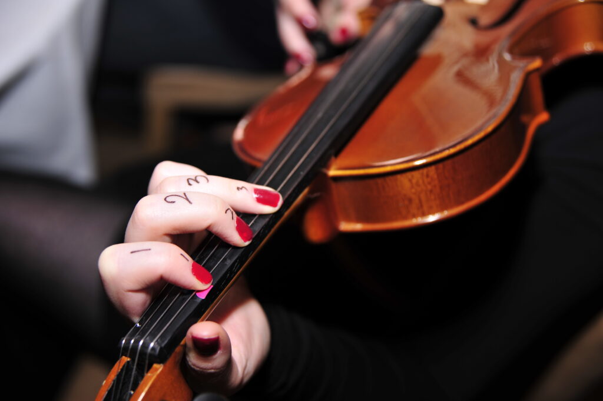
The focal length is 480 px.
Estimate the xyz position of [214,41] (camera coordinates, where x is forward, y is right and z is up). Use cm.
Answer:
(151, -27, 50)

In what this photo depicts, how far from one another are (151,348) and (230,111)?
128cm

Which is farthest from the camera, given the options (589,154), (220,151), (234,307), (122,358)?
(220,151)

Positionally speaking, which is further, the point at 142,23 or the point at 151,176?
the point at 142,23

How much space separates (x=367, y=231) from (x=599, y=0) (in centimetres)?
38

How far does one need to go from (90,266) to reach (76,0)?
51cm

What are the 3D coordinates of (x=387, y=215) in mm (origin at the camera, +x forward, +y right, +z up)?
(399, 72, -13)

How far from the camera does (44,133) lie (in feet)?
2.76

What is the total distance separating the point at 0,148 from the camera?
0.79 metres

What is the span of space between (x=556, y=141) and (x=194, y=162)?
0.51 meters

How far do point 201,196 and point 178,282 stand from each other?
0.19 feet

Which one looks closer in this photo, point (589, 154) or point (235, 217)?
point (235, 217)

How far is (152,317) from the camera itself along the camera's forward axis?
0.31 metres

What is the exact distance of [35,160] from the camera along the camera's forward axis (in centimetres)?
85

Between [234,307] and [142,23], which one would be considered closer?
[234,307]

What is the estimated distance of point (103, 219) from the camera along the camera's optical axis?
66 cm

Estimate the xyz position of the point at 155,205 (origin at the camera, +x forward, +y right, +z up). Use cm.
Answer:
(32, -10, 0)

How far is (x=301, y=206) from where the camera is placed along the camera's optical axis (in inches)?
15.6

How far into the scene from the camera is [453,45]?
57cm

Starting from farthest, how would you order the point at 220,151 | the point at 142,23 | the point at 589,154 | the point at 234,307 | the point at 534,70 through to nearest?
the point at 142,23
the point at 220,151
the point at 589,154
the point at 534,70
the point at 234,307

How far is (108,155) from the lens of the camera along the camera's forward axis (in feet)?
4.94

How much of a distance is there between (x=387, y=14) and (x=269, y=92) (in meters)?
0.84

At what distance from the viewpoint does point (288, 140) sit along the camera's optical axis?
417 millimetres
